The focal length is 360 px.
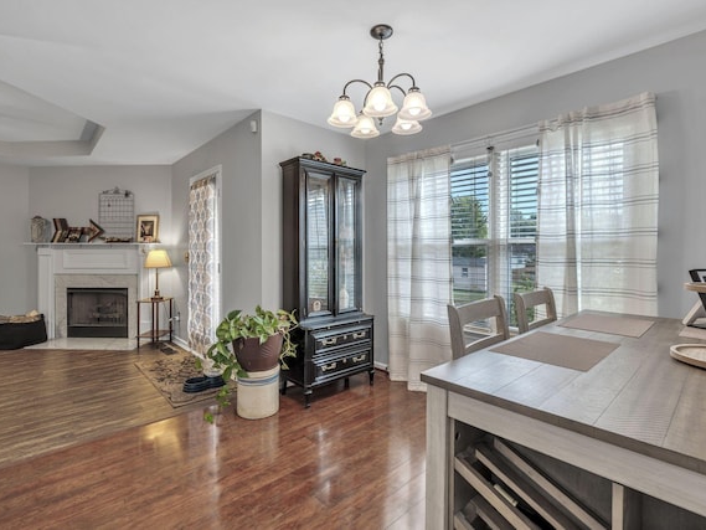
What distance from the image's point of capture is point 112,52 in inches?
88.8

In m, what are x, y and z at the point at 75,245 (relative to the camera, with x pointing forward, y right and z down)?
(5.11, -3.91, -0.28)

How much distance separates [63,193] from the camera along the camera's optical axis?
5259 mm

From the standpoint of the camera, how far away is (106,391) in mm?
3154

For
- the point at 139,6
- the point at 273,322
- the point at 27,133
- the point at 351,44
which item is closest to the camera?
the point at 139,6

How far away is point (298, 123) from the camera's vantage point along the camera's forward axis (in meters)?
3.34

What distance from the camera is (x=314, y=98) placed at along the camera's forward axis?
2.91m

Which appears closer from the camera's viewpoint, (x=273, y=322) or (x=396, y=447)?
(x=396, y=447)

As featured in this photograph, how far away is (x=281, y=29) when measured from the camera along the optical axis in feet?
6.63

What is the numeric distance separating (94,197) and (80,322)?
181 cm

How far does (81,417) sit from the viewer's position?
2649mm

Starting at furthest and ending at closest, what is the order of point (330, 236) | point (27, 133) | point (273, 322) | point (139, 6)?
1. point (27, 133)
2. point (330, 236)
3. point (273, 322)
4. point (139, 6)

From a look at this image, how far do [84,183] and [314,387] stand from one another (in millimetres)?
4795

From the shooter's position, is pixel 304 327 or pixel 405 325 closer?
pixel 304 327

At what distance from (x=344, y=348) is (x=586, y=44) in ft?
8.78

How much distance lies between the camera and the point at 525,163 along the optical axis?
279cm

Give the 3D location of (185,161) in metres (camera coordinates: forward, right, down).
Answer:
(4.75, -2.19, -1.34)

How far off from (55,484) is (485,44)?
340 centimetres

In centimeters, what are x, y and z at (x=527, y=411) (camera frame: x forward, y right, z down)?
(88, 42, 35)

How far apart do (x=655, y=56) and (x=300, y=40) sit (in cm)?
211

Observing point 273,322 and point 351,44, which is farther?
point 273,322

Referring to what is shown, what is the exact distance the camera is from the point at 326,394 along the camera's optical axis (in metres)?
3.12

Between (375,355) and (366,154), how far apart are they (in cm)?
213
